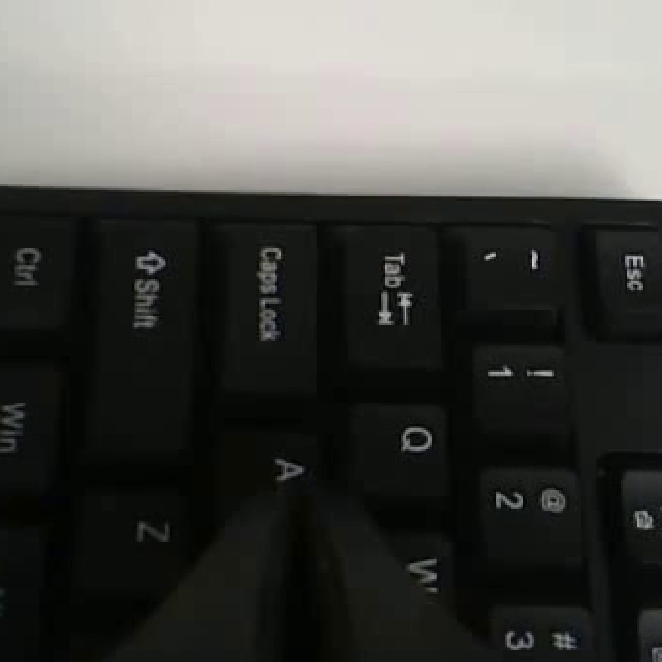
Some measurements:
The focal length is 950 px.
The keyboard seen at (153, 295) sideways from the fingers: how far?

left by 21 mm

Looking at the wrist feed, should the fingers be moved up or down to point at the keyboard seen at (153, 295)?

up

